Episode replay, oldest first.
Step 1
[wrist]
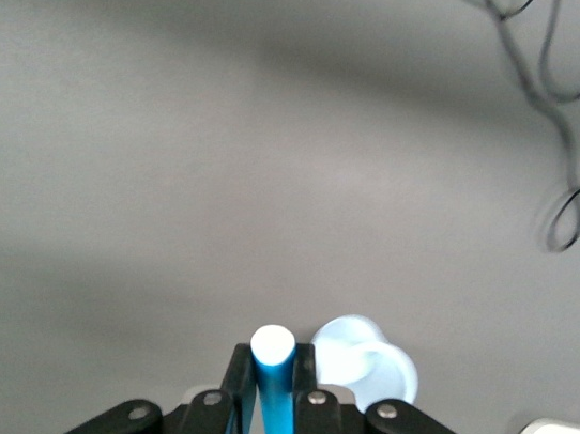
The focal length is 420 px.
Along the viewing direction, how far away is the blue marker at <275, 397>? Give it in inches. 5.8 inches
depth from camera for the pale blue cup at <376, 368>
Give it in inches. 17.8 inches
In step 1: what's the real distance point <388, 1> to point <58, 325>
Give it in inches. 20.0 inches
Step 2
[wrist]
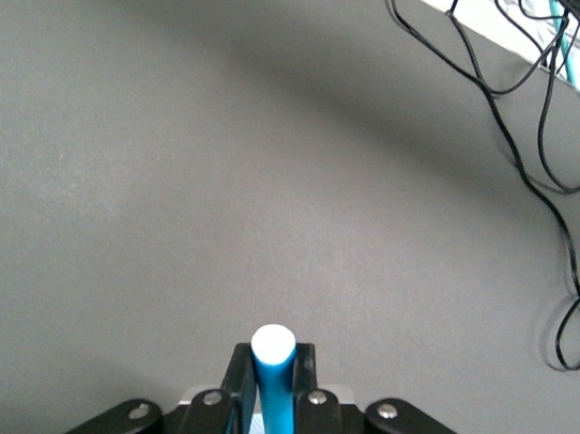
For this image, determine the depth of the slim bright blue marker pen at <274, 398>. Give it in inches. 5.8 inches
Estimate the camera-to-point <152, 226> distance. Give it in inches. 12.8 inches
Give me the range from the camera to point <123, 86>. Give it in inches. 13.9 inches
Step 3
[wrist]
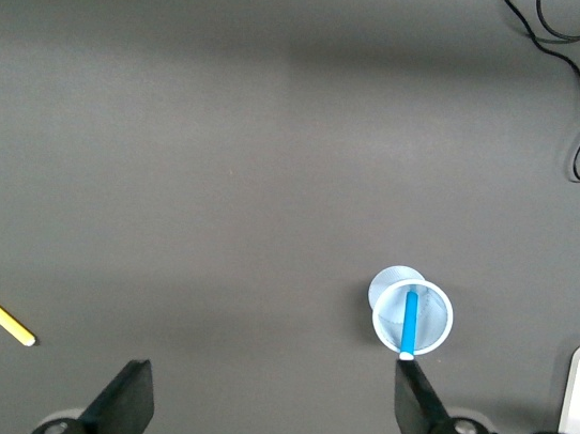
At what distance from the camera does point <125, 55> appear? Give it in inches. 22.0 inches
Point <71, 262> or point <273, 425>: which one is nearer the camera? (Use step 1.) point <273, 425>
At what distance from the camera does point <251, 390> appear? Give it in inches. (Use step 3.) 23.4 inches
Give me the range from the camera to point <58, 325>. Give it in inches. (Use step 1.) 17.7 inches
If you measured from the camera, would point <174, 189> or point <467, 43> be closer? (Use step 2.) point <174, 189>
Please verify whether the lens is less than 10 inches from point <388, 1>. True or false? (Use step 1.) false
